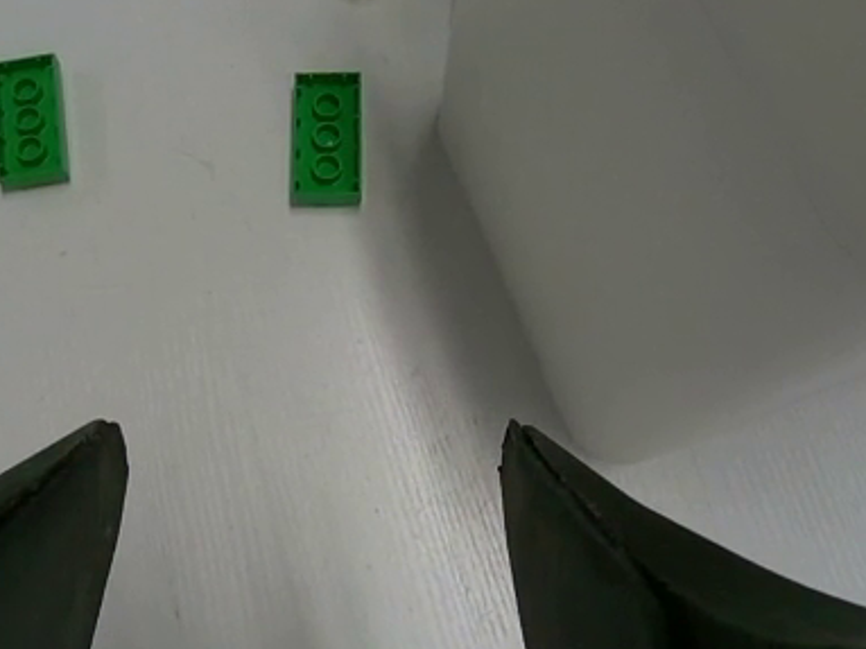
**Is the dark green lego at (23,84) less than 470 millimeters away from the gripper tips or not? (yes/no)**
yes

